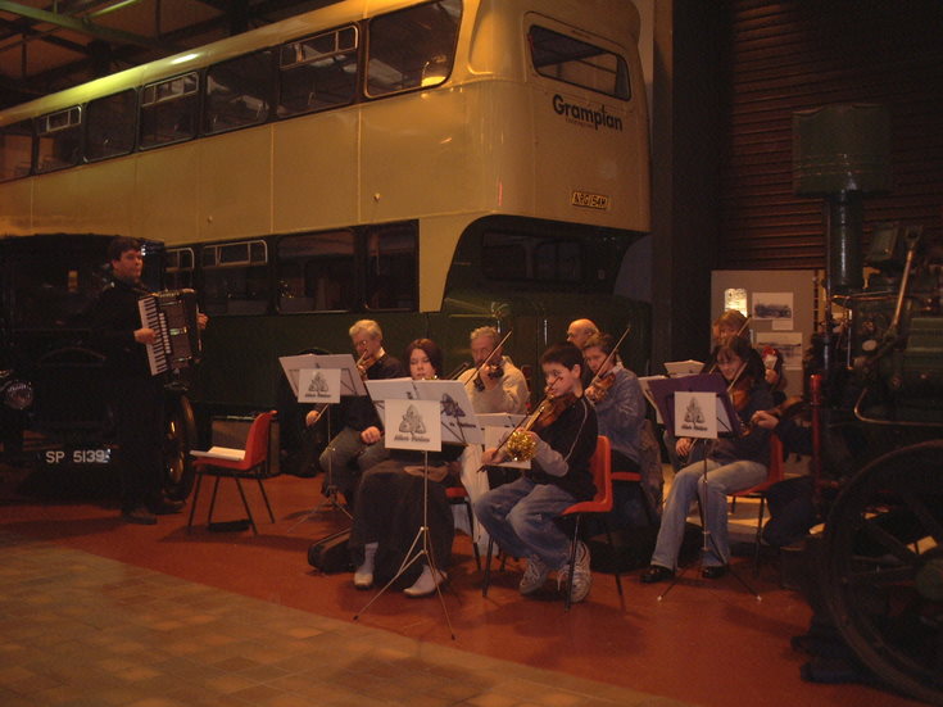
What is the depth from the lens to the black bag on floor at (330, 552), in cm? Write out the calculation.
Edges: (307, 552), (353, 552)
Real size parallel to the image plane ≈ 29.3 cm
Size in pixels = 353 − 307 = 46 px
Focal length ≈ 1020 px
Distance = focal length × real size / size in pixels = 1020 × 29.3 / 46 = 649.7 cm
